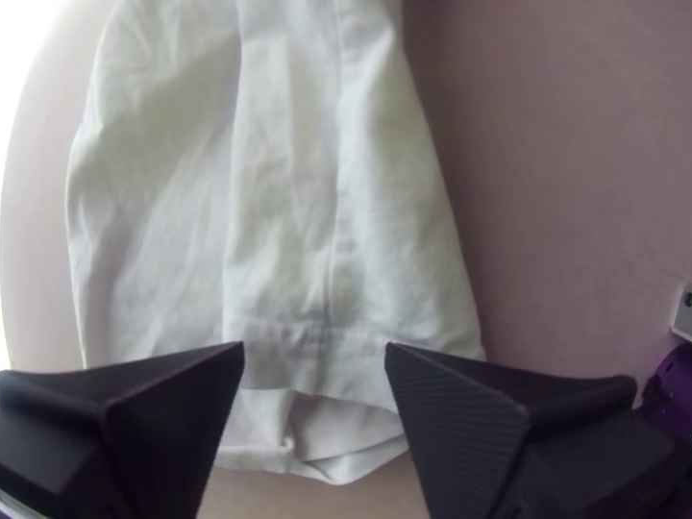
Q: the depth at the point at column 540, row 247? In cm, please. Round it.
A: 12 centimeters
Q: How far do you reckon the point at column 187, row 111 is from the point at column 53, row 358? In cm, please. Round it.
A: 30 centimeters
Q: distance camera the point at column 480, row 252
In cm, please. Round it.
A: 13 centimeters
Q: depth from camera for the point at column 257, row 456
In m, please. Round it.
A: 0.13 meters
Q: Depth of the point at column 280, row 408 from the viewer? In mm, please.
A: 130 millimeters
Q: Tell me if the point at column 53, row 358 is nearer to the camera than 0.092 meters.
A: no
